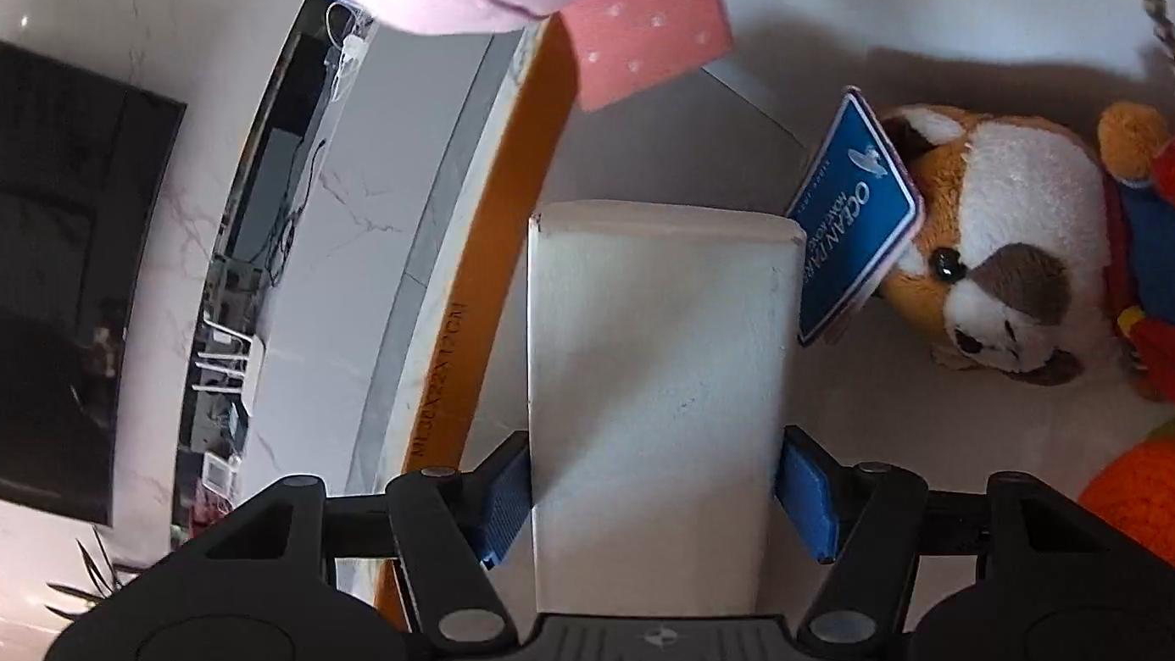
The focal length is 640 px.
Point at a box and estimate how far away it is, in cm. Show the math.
Location: (659, 402)
Endpoints: (529, 404), (781, 414)
Apparent size = √((781 − 529)² + (414 − 404)²) = 252 px
Real size ≈ 5.0 cm
Depth = focal length × real size ÷ apparent size = 640 × 5.0 ÷ 252 = 12.7 cm
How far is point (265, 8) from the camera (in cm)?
136.8
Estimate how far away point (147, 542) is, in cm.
139.8
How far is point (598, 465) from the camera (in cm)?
12.5
